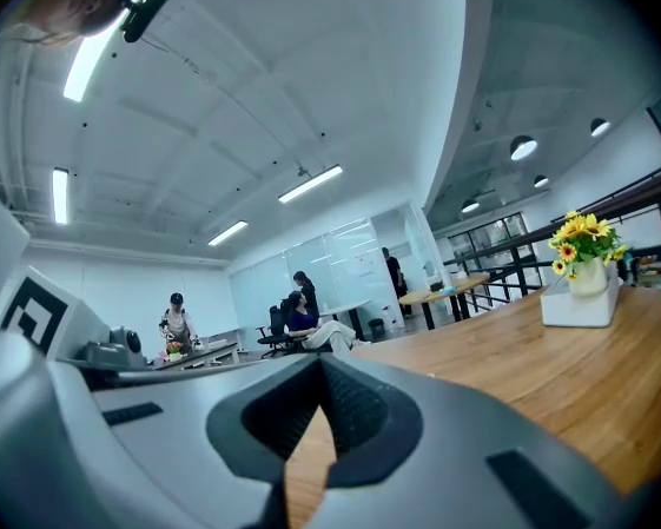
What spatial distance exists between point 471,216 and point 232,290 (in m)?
7.767

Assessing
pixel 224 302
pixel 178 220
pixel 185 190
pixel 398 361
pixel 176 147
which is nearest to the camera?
pixel 398 361

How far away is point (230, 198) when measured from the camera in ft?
12.256

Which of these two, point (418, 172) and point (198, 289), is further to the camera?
point (198, 289)

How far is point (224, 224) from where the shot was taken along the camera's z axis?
4372 millimetres

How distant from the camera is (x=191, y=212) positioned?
3.669 metres

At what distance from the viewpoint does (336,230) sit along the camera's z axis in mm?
3928

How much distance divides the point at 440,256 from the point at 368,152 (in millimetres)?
2485

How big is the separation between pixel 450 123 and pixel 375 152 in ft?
7.533

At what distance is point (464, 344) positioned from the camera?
1.567 ft

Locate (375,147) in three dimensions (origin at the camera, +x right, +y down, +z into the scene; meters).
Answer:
(0.922, -2.329, 3.185)

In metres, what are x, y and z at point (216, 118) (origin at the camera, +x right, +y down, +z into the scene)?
(-1.640, -2.182, 1.892)

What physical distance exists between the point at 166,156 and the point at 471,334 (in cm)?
413.9

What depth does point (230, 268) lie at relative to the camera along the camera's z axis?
5.012 meters

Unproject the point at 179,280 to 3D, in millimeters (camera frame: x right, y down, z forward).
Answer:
(-3993, 430, 3804)

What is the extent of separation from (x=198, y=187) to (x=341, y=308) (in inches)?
152.24

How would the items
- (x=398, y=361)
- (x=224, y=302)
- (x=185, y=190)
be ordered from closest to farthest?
(x=398, y=361) < (x=185, y=190) < (x=224, y=302)

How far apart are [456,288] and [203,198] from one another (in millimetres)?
4813

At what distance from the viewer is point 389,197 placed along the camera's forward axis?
3554 mm

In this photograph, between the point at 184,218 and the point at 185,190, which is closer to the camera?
the point at 185,190

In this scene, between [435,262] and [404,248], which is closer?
[435,262]

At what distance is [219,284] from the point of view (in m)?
4.758

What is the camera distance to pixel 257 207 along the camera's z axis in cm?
412.7
